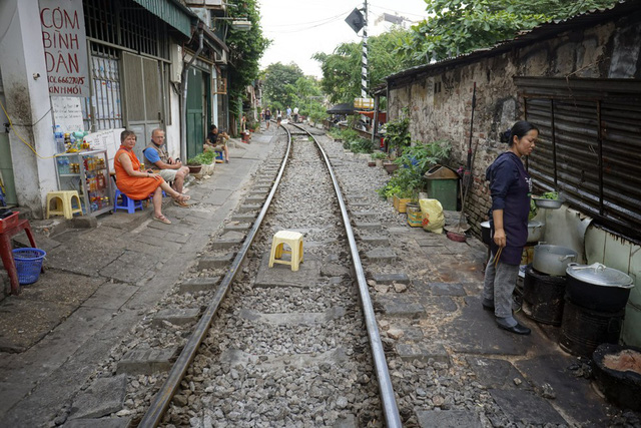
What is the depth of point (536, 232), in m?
4.85
